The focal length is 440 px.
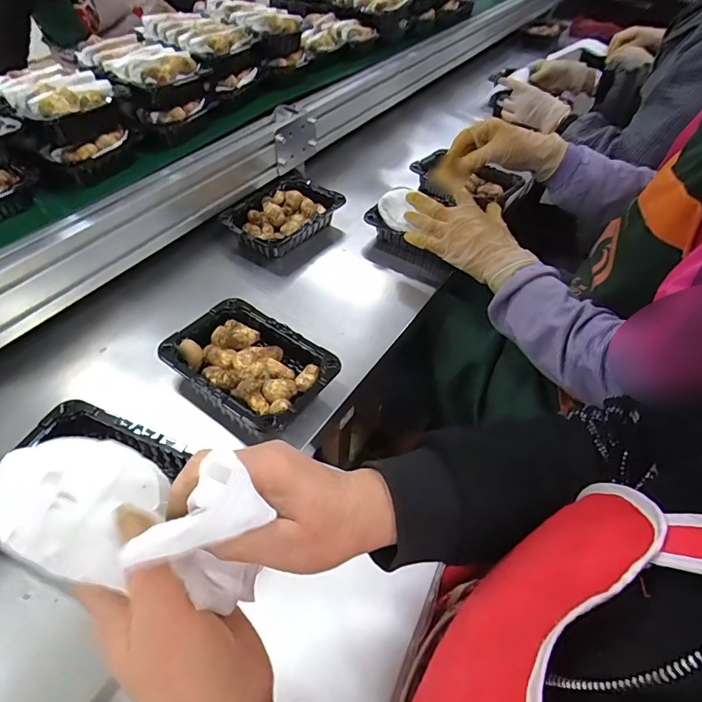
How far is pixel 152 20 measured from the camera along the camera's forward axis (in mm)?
670

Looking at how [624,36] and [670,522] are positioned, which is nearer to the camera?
[670,522]

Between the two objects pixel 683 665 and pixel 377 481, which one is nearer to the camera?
pixel 683 665

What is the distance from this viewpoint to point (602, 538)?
224mm

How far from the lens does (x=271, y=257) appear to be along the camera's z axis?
695mm

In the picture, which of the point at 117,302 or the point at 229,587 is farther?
the point at 117,302

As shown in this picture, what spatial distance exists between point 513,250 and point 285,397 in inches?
13.73

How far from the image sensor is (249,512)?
22.3 centimetres

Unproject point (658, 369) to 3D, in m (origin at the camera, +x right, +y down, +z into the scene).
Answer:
(0.280, 0.017, 0.404)

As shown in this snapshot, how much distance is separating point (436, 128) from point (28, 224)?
0.97m

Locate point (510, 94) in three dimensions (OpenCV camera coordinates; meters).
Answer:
(0.364, -0.588, 1.012)

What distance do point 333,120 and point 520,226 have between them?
1.625 feet

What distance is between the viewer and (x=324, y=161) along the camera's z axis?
3.397 ft

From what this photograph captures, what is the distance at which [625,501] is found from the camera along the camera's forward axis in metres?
0.24

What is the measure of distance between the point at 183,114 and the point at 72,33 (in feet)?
2.92

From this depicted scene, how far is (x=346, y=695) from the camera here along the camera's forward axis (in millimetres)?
332

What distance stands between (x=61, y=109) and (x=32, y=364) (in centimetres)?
30.8

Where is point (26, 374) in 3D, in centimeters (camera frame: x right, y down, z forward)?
(-41.0, 3.0, 55.9)

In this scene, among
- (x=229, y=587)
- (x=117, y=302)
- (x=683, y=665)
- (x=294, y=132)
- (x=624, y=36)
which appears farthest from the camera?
(x=624, y=36)

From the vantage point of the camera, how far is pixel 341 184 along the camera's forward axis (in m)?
1.07

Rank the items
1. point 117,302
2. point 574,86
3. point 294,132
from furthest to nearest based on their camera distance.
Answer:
1. point 574,86
2. point 294,132
3. point 117,302

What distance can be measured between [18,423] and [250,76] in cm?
61.3

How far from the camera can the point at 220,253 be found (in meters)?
0.68
